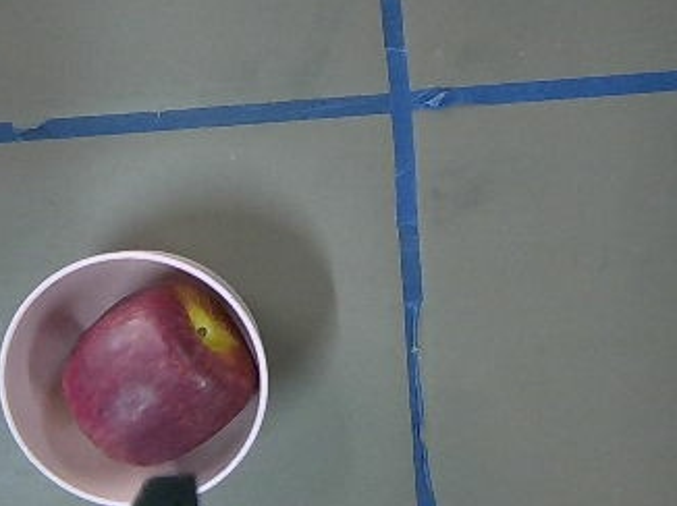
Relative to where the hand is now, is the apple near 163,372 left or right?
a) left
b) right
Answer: a) left
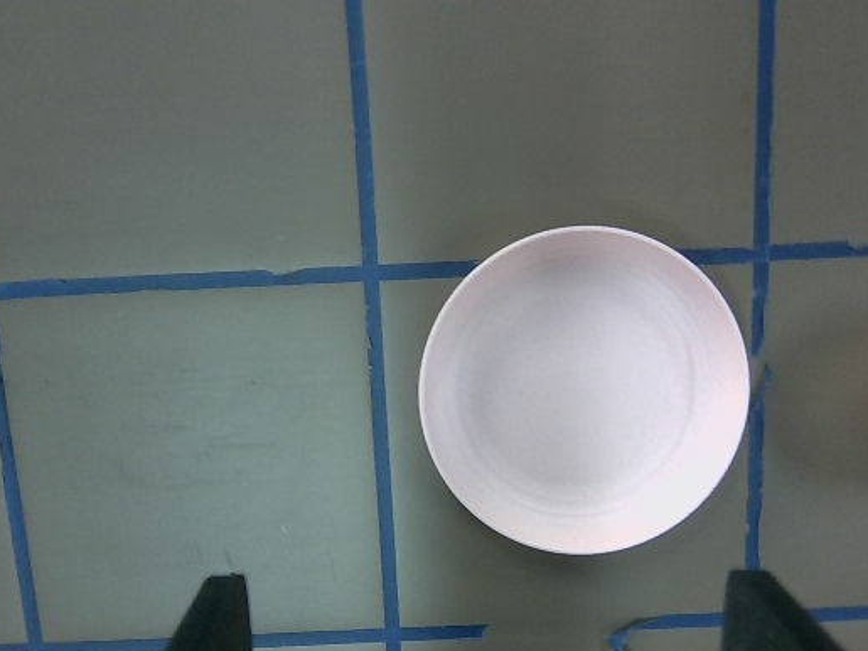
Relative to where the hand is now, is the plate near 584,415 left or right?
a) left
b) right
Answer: b) right
